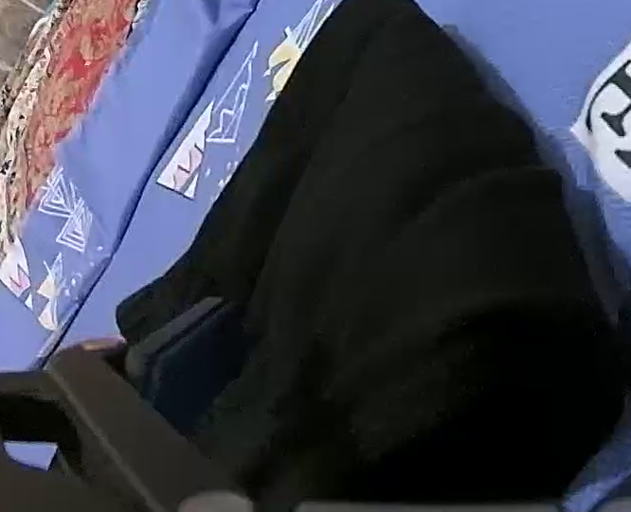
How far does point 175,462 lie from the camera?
2.79 inches

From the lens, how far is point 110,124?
688mm

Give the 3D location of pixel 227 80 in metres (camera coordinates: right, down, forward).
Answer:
(-0.067, -0.128, 0.516)

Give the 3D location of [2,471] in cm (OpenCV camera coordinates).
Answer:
(-3.2, 2.3, 6.5)

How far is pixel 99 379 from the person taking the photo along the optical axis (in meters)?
0.088

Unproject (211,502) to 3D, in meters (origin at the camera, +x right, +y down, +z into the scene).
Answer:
(-0.010, 0.024, 0.064)

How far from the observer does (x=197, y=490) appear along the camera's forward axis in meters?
0.066

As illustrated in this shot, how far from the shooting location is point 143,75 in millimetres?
657

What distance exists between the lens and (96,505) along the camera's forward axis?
62mm

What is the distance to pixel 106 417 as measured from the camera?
7.9 centimetres

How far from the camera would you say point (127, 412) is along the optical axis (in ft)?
0.264

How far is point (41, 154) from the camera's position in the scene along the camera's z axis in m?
0.788
